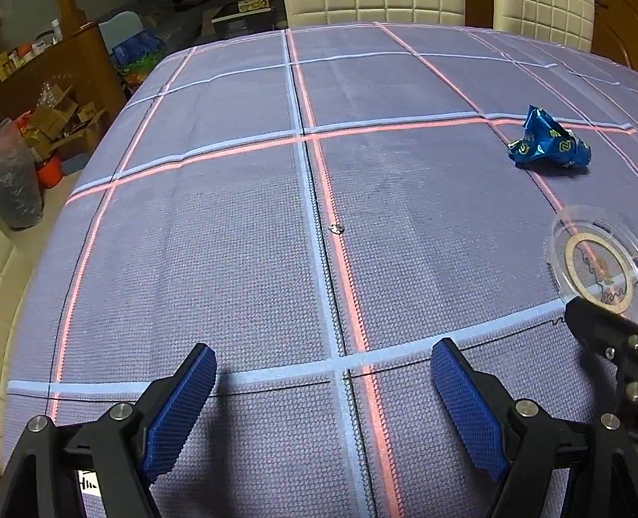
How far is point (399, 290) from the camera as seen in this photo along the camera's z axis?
143 mm

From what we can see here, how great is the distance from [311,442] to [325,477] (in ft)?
0.050

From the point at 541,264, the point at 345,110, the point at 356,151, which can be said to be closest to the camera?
the point at 541,264

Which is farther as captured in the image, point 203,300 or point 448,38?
point 448,38

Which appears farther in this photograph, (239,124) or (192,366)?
(239,124)

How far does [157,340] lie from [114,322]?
0.032 m

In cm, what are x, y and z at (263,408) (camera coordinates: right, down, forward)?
(-2.2, 5.9, 11.6)

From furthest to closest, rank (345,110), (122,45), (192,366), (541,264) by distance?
(122,45), (345,110), (541,264), (192,366)

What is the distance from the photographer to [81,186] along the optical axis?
0.224 meters

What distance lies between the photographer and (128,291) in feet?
0.506

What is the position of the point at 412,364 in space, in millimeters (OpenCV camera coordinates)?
(37, 43, 122)

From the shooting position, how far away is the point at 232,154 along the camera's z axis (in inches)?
8.54

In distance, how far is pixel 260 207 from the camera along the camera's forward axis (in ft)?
0.595

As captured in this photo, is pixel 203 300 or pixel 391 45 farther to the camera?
pixel 391 45

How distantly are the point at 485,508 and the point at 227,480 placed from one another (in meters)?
0.099

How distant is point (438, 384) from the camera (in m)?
0.108

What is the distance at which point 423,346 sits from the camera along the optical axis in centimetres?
12.6

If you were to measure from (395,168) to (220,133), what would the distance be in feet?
0.459

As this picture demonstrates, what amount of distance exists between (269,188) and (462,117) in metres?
0.170

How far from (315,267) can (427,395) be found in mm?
77

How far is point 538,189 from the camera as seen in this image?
0.176 metres

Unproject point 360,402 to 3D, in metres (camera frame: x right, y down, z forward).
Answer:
(0.016, 0.055, 0.115)

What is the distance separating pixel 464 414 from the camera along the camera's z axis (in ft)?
0.275
